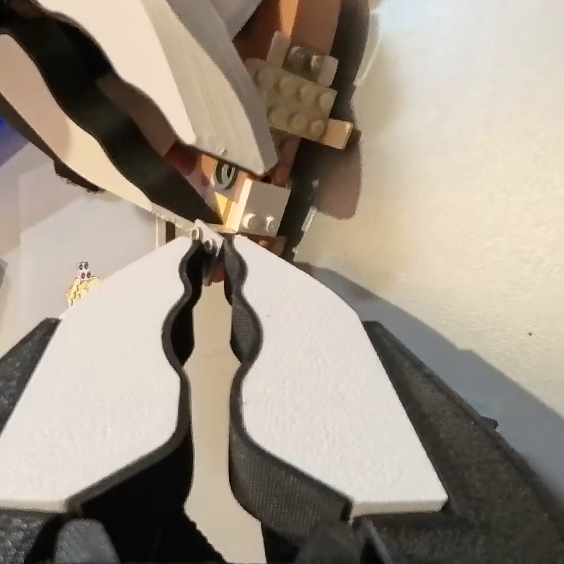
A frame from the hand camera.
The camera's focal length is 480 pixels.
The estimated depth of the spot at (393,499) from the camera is 66 mm.
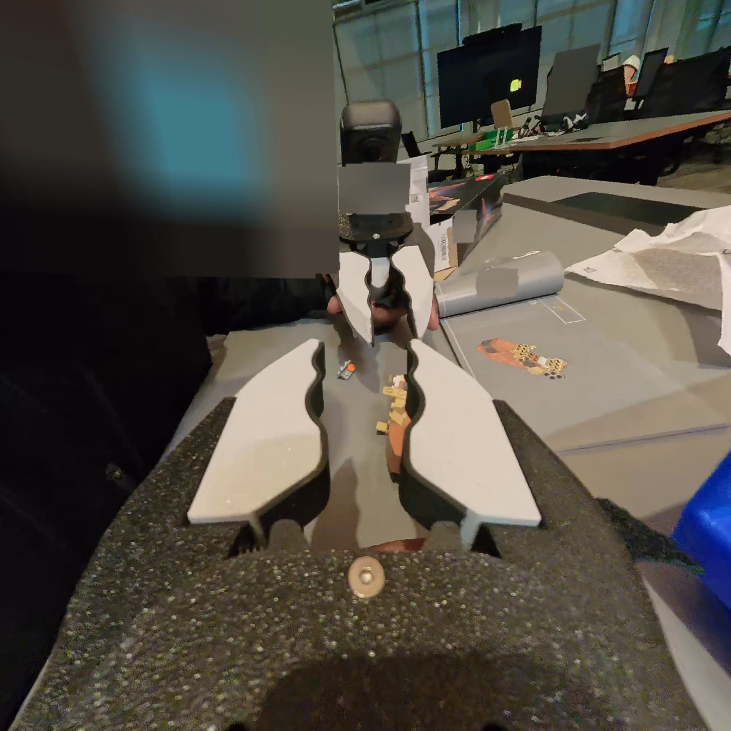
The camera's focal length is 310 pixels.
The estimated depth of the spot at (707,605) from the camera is 121 mm.
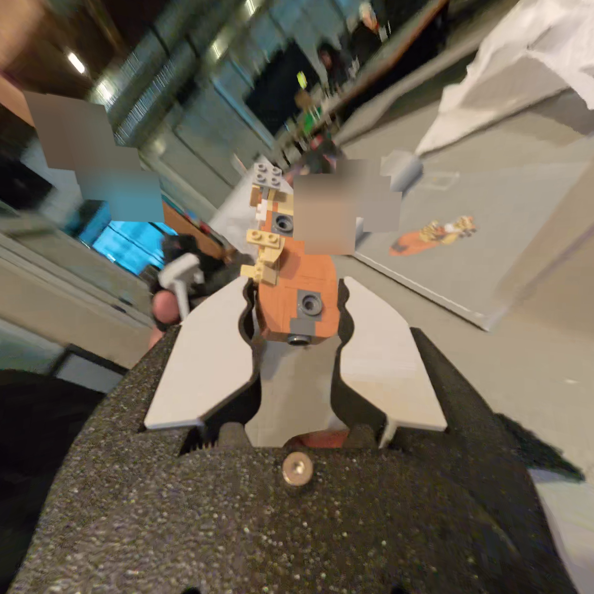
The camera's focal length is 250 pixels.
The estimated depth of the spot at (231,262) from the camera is 255 mm.
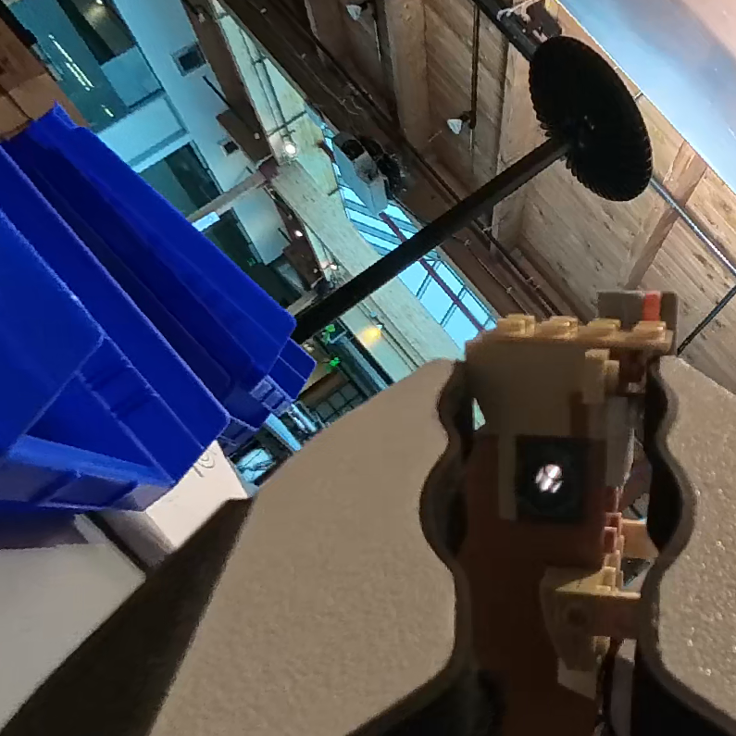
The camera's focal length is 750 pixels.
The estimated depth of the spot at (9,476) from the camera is 335 mm.
